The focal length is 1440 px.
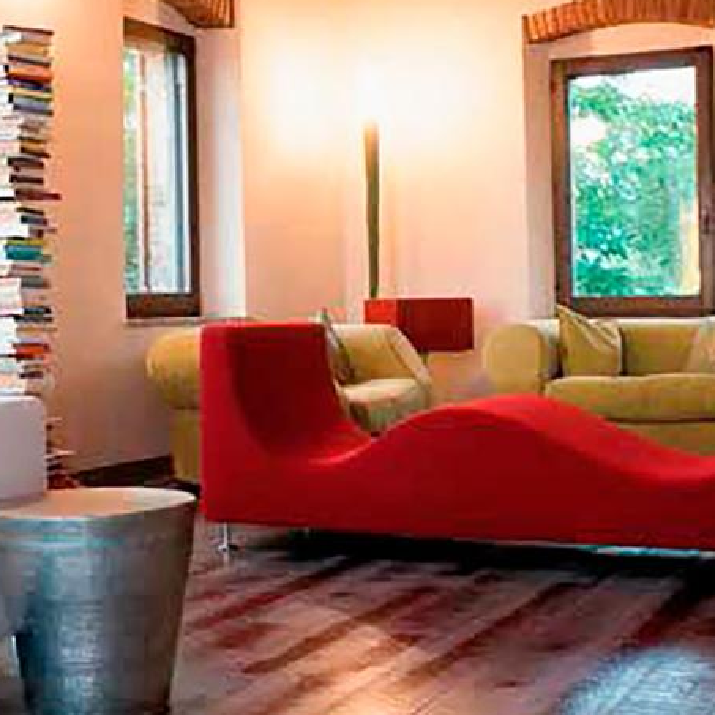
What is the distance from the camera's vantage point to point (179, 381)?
624 cm

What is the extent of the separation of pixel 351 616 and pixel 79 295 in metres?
2.88

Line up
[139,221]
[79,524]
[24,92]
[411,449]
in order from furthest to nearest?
[139,221] > [24,92] > [411,449] > [79,524]

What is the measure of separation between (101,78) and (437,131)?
2.42m

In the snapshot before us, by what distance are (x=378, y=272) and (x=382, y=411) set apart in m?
2.62

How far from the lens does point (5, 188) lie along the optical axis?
571 centimetres

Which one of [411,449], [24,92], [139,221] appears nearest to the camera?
[411,449]

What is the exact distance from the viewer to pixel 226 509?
16.0 feet

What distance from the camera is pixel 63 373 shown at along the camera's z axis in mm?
6258

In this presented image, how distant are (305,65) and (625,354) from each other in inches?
100

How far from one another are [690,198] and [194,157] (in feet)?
8.96

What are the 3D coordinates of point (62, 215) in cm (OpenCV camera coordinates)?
(-127, -61, 625)

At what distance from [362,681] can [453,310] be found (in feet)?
15.3

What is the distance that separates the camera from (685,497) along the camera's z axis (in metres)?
4.19

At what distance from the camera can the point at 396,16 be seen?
330 inches

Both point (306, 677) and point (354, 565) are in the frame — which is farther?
point (354, 565)

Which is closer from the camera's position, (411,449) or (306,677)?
(306,677)

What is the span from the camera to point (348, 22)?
8.51 metres

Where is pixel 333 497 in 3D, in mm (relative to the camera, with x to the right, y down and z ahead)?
(-76, 456, 4714)

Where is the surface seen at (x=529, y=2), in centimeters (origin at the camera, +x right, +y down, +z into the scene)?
(97, -201, 807)

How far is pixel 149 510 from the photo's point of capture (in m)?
2.97

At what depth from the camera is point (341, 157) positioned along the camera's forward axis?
28.0ft

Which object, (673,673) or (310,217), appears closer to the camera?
(673,673)
